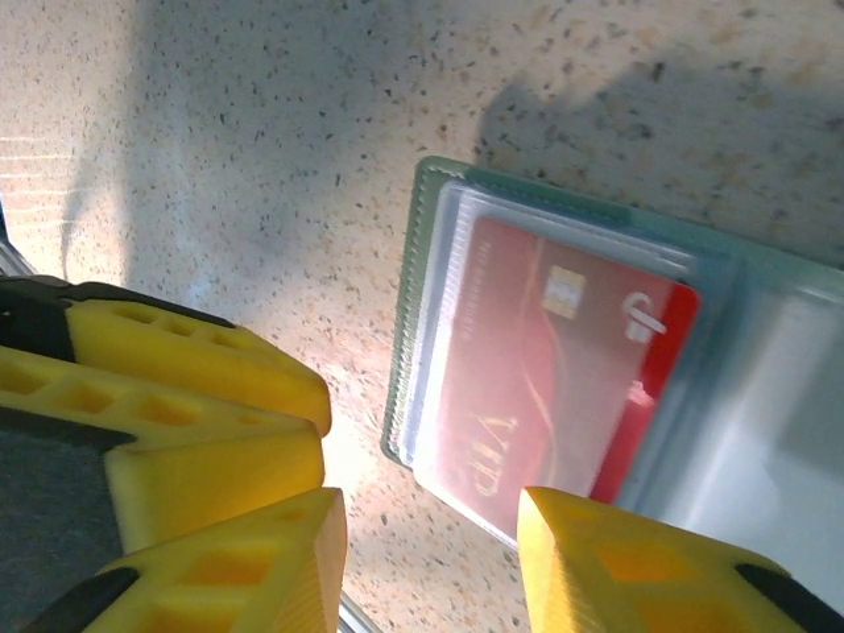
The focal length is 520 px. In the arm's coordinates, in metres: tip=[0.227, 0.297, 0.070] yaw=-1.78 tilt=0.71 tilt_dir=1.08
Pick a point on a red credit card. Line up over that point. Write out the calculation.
Red credit card: pixel (570, 336)
Going straight down, the gripper lands at: (553, 420)
Error right in the picture ≈ 0.003 m
Error up in the picture ≈ 0.022 m
Picture right, in the arm's axes = (cos(yaw), sin(yaw)) = (cos(-1.78), sin(-1.78)) = (-0.208, -0.978)
Picture up, in the arm's axes = (-sin(yaw), cos(yaw)) = (0.978, -0.208)
Move = error right * picture right + error up * picture up = 0.003 * (-0.208, -0.978) + 0.022 * (0.978, -0.208) = (0.021, -0.008) m
Goal = tip + move = (0.227, 0.297) + (0.021, -0.008) = (0.248, 0.289) m
Distance to move = sqrt(0.021^2 + (-0.008)^2) = 0.022 m
Lined up already (within 0.02 m)? 0.022 >= 0.02, so no
